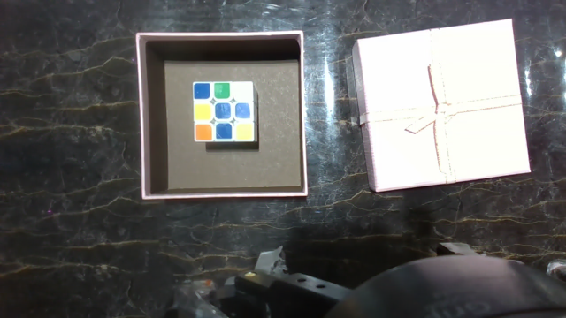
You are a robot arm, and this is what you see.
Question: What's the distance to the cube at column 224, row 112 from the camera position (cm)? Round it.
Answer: 37 centimeters

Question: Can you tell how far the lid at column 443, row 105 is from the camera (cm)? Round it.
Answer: 39 centimeters

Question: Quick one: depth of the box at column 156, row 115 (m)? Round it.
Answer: 0.39 meters

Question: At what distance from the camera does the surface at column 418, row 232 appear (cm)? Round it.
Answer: 43 centimeters

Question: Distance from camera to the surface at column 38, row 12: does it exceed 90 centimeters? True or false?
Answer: false

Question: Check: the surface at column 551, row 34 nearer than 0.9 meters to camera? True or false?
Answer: true

